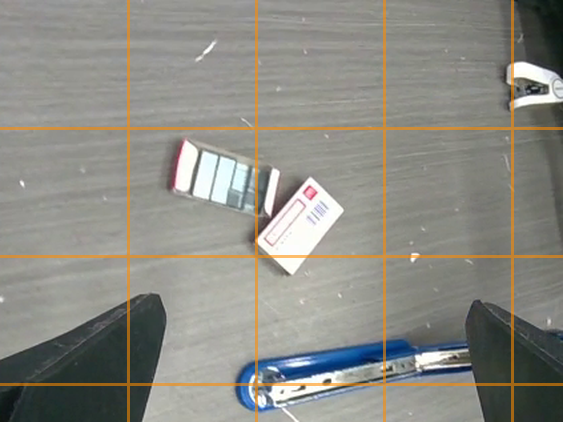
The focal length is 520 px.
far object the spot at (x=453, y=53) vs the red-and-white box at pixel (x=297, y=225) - The spot at (x=453, y=53).
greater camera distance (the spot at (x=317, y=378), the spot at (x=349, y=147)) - The spot at (x=349, y=147).
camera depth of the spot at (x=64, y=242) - 0.347 metres.
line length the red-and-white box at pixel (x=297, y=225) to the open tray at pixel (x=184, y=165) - 0.093 metres.
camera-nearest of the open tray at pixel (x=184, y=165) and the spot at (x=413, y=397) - The open tray at pixel (x=184, y=165).
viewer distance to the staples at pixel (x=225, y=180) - 0.388 metres.
